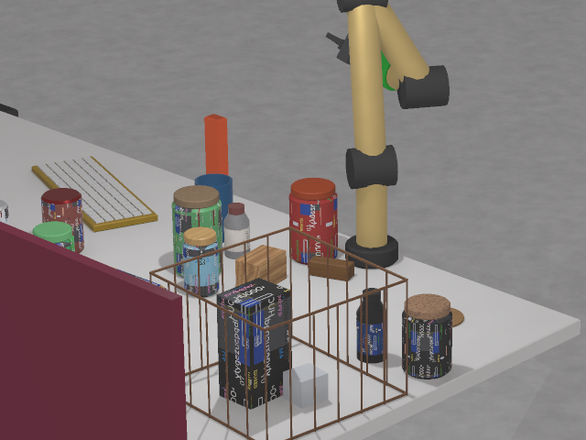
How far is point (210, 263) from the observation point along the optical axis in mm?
4080

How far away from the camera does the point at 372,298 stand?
3813mm

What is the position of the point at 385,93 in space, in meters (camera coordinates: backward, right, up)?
(-7.345, 0.288, 0.397)

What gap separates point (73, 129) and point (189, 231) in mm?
3034

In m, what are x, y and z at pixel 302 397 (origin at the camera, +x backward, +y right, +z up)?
(-3.690, 0.015, -0.279)

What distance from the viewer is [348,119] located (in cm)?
711.9

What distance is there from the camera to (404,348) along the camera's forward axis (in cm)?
378.7

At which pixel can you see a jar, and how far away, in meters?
(313, 218), 4.190 meters

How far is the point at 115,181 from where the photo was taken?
4.589 metres

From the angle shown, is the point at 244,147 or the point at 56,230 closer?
the point at 56,230

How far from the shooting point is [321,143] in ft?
22.727

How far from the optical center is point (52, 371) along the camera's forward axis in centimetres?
351.4

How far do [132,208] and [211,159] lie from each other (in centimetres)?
135.0

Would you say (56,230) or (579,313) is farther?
(579,313)

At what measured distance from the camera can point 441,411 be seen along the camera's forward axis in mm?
5285

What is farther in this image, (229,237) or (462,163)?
(462,163)

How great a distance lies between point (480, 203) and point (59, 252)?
3155mm

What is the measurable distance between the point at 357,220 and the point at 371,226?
3.0 centimetres
